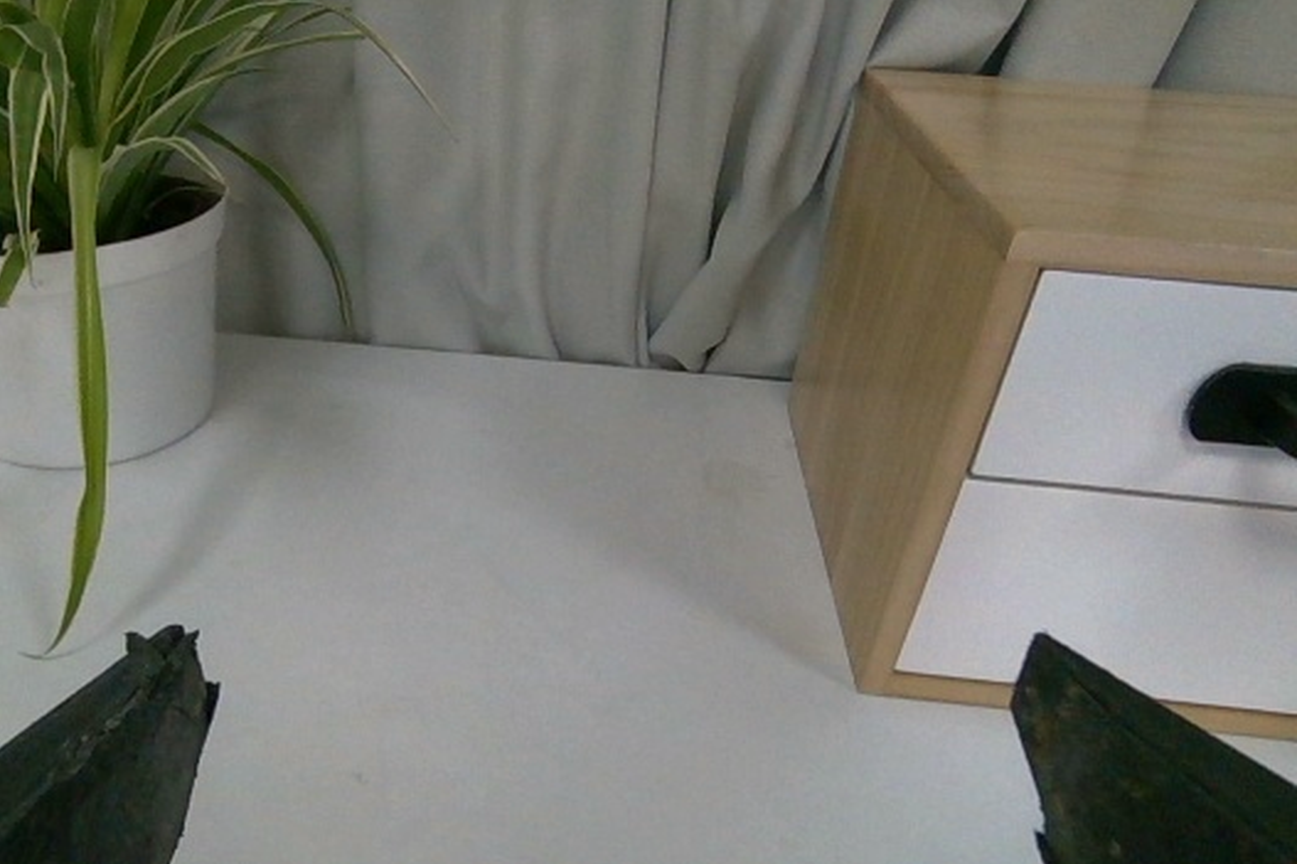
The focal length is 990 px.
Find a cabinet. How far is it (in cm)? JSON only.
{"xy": [929, 345], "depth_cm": 36.9}
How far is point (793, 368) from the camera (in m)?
0.643
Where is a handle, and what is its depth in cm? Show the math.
Location: (1249, 407)
Endpoints: (1241, 365), (1241, 444)
Size in pixels = 444 - 365 = 79 px
Physical size ≈ 2.7 cm
Distance from the camera = focal length * physical size / size in pixels = 990 * 2.7 / 79 = 33.8 cm
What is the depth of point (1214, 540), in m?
0.354
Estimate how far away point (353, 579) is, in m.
0.464
